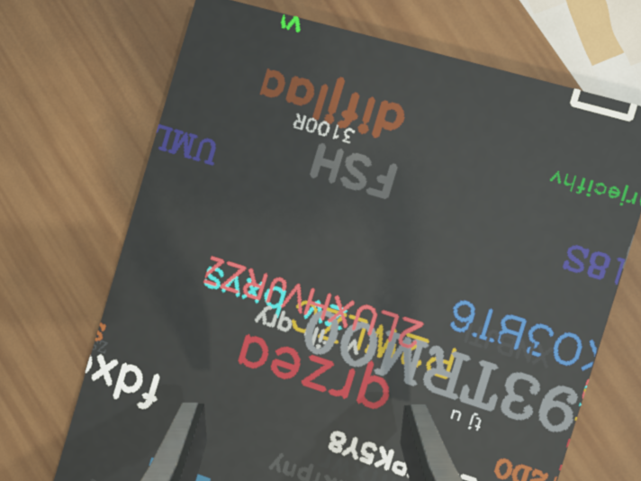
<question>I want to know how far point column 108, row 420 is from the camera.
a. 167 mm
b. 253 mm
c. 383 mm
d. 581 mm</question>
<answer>a</answer>
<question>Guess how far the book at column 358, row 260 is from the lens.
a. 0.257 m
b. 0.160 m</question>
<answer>b</answer>
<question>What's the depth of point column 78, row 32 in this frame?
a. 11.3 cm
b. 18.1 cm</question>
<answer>b</answer>
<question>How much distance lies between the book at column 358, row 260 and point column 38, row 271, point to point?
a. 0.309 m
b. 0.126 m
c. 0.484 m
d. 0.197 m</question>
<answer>b</answer>
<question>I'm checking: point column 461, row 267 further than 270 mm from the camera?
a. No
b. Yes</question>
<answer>a</answer>
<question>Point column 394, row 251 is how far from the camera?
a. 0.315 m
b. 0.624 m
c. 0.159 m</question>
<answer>c</answer>
